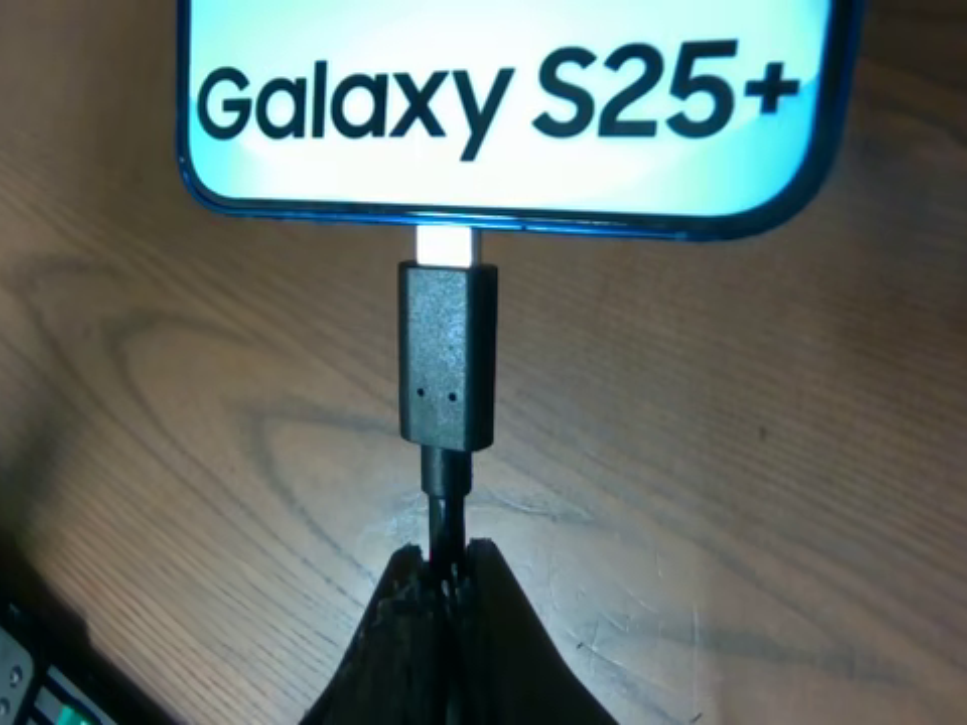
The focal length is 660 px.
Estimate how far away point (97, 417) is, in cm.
38.3
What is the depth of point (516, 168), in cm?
7.4
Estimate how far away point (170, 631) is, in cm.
34.9
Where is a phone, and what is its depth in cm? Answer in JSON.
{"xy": [579, 117], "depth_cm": 7.1}
